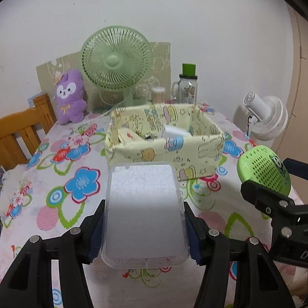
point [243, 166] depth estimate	11.9 centimeters
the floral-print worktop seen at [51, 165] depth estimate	31.5 centimeters
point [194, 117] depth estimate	33.1 centimeters
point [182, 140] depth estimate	20.9 centimeters
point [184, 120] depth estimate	35.0 centimeters
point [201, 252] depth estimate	6.3 centimeters
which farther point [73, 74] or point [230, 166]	point [73, 74]
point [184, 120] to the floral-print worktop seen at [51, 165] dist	36.4 centimeters
